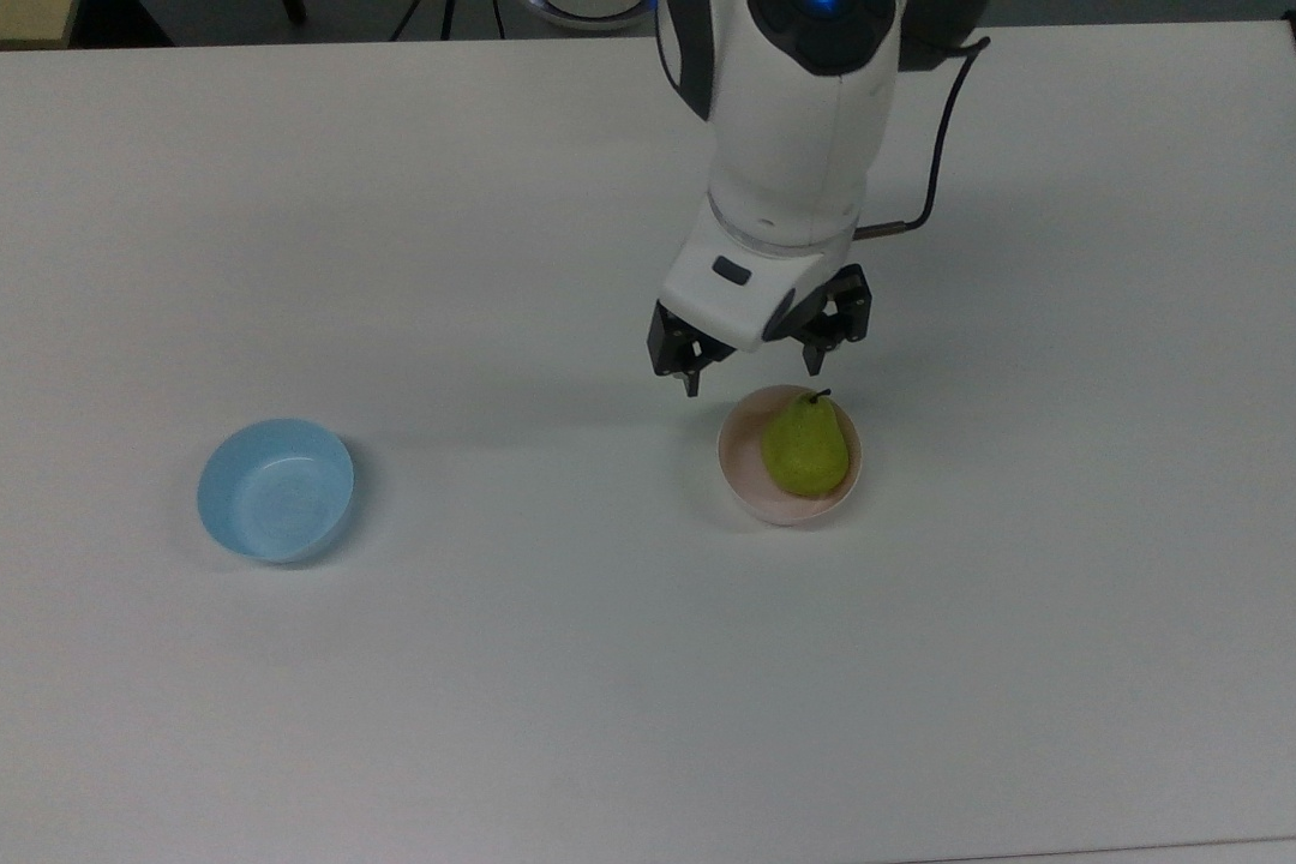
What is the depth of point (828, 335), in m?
0.740
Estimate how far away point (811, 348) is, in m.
0.770
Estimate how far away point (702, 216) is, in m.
0.592
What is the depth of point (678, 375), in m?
0.752
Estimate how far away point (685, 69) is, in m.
0.549
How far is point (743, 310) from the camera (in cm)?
57.8
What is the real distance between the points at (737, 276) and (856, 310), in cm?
15.6
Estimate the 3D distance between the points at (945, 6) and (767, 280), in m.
0.168
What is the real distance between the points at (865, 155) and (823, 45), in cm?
7.2
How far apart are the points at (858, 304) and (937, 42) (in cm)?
18.2
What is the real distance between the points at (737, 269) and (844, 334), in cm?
18.7
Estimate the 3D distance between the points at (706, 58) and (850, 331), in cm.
25.7
